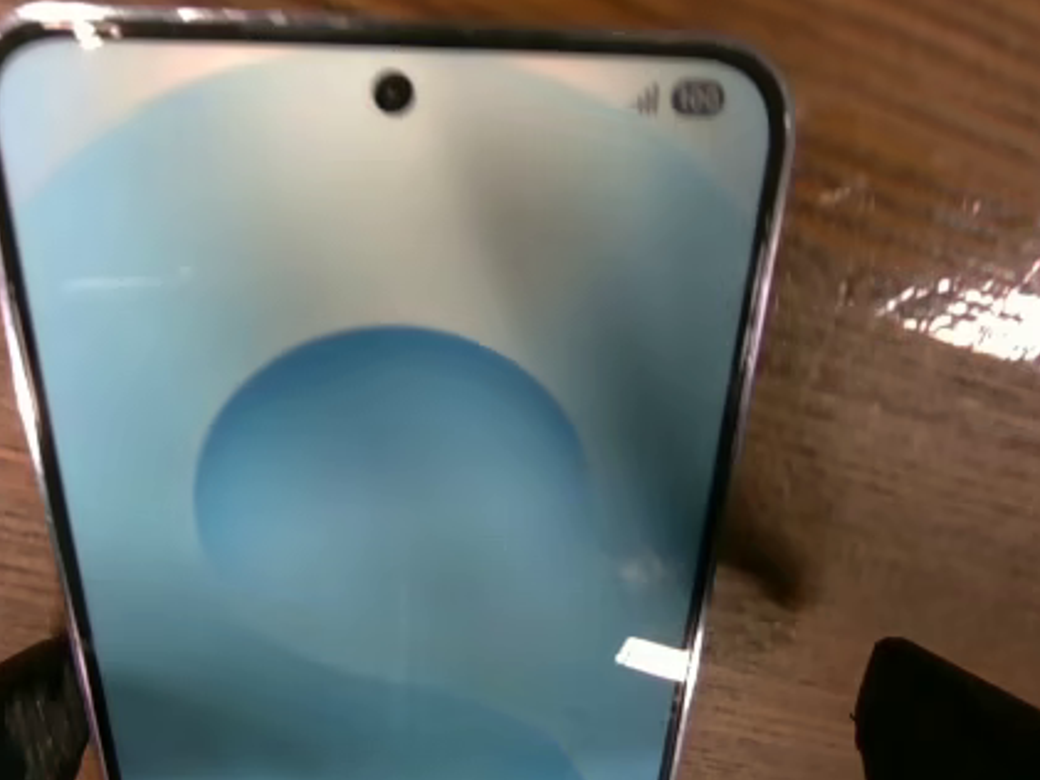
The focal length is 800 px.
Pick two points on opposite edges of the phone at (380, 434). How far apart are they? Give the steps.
Physical size ≈ 7.5 cm
Endpoints: (22, 417), (733, 452)
Apparent size = √((733 − 22)² + (452 − 417)²) = 712 px
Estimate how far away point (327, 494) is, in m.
0.085
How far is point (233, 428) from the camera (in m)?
0.082
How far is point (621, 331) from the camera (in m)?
0.081
